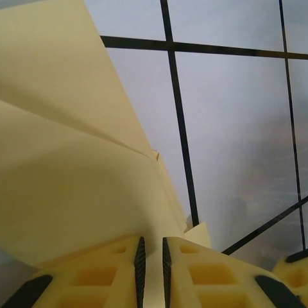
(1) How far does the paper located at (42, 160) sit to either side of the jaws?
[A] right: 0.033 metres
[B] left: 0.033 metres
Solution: B
